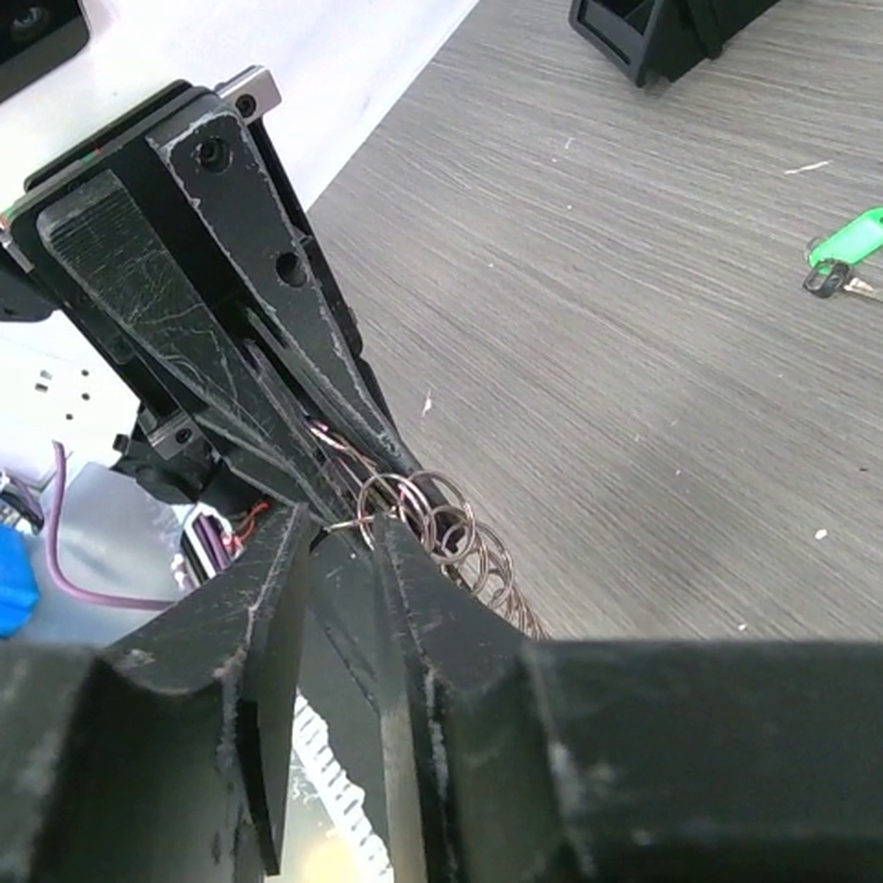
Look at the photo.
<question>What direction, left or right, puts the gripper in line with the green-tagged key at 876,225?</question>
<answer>Right</answer>
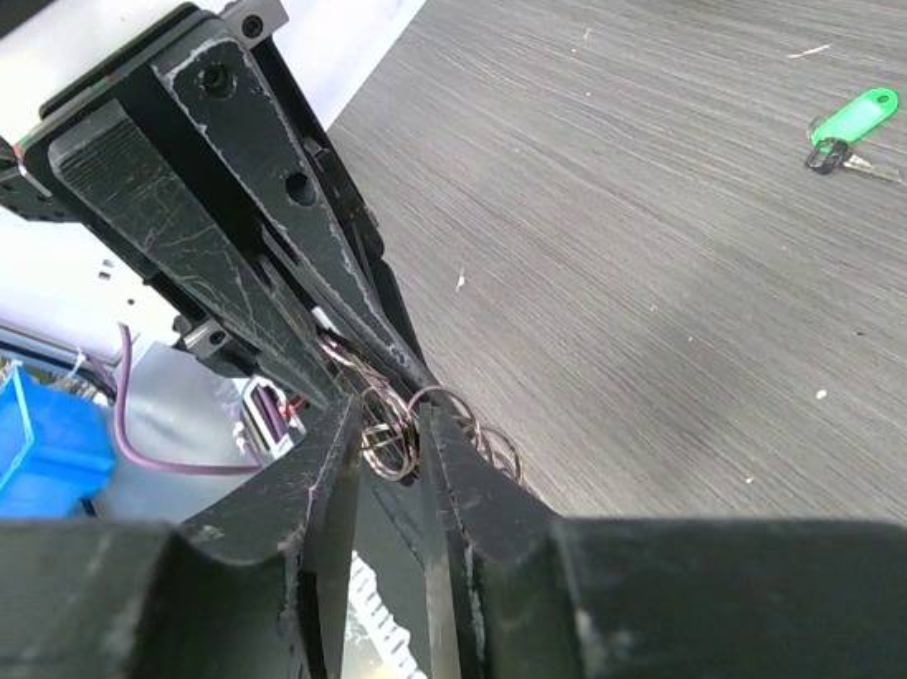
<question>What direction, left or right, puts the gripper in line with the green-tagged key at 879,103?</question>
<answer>Right</answer>
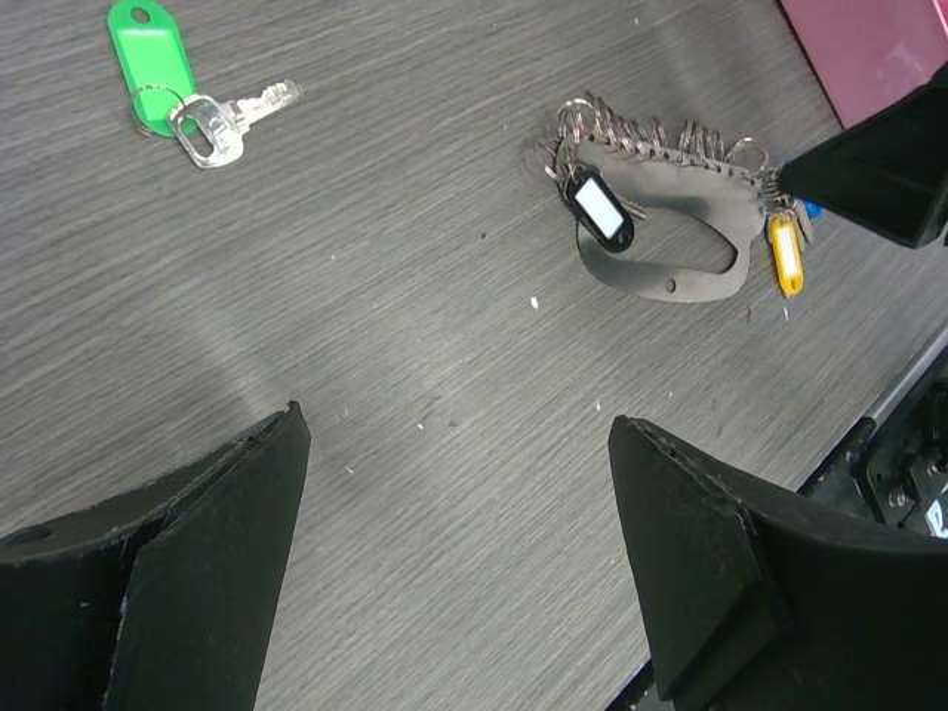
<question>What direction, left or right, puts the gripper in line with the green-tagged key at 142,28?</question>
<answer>Left</answer>
